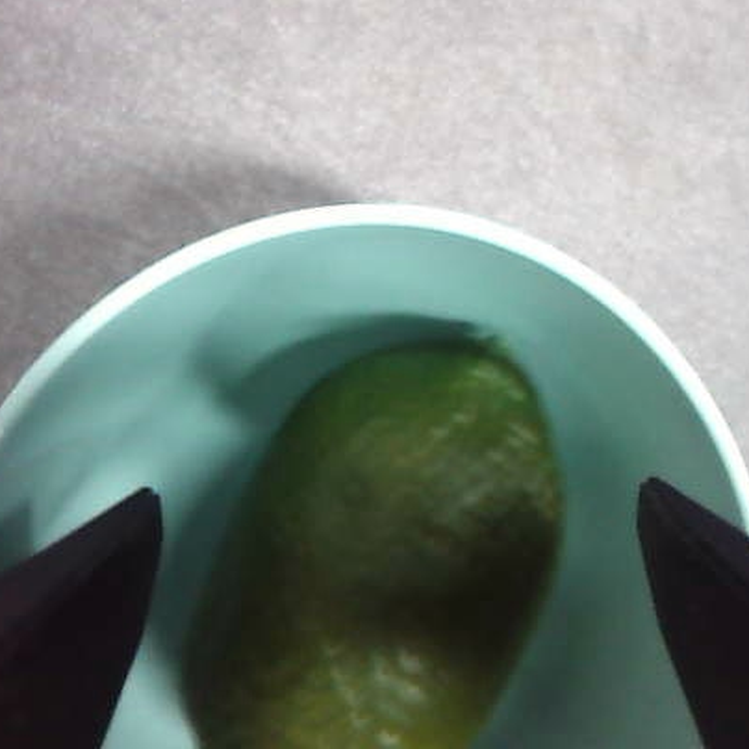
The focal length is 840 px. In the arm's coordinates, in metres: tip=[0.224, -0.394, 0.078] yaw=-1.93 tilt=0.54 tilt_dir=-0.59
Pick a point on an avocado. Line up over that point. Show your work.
Avocado: pixel (390, 547)
Spot straight below the gripper: (407, 506)
Offset right in the picture ≈ -0.003 m
Offset up in the picture ≈ -0.006 m
Picture right, in the arm's axes = (cos(yaw), sin(yaw)) = (cos(-1.93), sin(-1.93)) = (-0.352, -0.936)
Picture up, in the arm's axes = (-sin(yaw), cos(yaw)) = (0.936, -0.352)
Move = offset right × picture right + offset up × picture up = -0.003 × (-0.352, -0.936) + (-0.006) × (0.936, -0.352) = (-0.005, 0.005) m
Target = tip + move = (0.224, -0.394) + (-0.005, 0.005) = (0.219, -0.389) m
Length of the move = √((-0.005)² + 0.005²) = 0.007 m
Lined up before moving (within 0.02 m)? 0.007 < 0.02, so yes
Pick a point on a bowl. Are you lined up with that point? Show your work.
Bowl: pixel (165, 358)
Spot straight below the gripper: (407, 506)
Offset right in the picture ≈ -0.039 m
Offset up in the picture ≈ 0.024 m
Picture right, in the arm's axes = (cos(yaw), sin(yaw)) = (cos(-1.93), sin(-1.93)) = (-0.352, -0.936)
Picture up, in the arm's axes = (-sin(yaw), cos(yaw)) = (0.936, -0.352)
Move = offset right × picture right + offset up × picture up = -0.039 × (-0.352, -0.936) + 0.024 × (0.936, -0.352) = (0.036, 0.028) m
Target = tip + move = (0.224, -0.394) + (0.036, 0.028) = (0.260, -0.366) m
Length of the move = √(0.036² + 0.028²) = 0.046 m
Lined up (within 0.02 m)? 0.046 ≥ 0.02, so no
